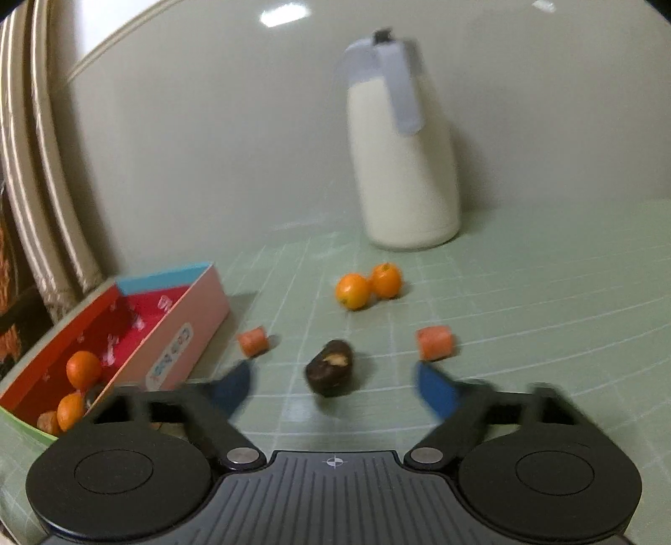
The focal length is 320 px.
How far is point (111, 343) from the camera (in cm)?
31.2
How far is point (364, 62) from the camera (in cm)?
28.3
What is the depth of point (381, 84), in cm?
28.1
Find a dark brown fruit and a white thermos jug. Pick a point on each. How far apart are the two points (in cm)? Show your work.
Dark brown fruit: at (329, 371), depth: about 18.9 cm
White thermos jug: at (397, 212), depth: about 35.1 cm
Offset in the image plane: about 15.8 cm
Depth offset = 35.1 - 18.9 = 16.2 cm
Straight-line distance = sqrt(offset in the image plane^2 + depth offset^2) = sqrt(15.8^2 + 16.2^2) = 22.6 cm
